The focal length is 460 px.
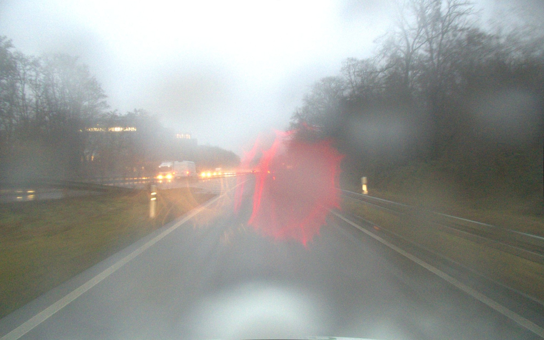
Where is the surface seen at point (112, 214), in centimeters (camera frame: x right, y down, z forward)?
(-569, 156, 1584)

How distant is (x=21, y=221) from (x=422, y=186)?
20.5 metres

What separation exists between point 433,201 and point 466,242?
1360 centimetres

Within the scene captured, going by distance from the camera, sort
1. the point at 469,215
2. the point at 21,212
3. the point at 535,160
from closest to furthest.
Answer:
1. the point at 21,212
2. the point at 469,215
3. the point at 535,160

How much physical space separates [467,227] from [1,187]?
12973mm

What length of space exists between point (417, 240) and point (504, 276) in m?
3.45

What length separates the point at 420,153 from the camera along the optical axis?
35.6 m

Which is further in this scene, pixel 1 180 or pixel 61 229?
pixel 1 180

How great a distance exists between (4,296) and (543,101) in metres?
17.0

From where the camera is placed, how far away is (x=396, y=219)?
13.0 m

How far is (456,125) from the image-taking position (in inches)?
877

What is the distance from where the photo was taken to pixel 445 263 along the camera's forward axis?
792cm

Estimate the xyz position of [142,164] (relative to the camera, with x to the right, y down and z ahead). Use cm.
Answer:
(-414, -9, 1414)

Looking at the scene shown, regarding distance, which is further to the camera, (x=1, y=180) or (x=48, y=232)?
(x=1, y=180)

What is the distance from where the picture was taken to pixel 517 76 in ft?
58.0

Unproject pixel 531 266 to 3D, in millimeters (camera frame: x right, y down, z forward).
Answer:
(3761, 1393, 6751)

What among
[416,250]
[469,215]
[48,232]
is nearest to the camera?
[416,250]

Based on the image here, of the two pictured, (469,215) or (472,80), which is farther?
(472,80)

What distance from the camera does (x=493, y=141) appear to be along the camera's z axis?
61.9 feet

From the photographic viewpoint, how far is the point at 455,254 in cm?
808

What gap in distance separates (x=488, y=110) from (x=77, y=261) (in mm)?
17731

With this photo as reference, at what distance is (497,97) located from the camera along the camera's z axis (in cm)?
1872

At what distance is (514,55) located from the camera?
17.5 meters
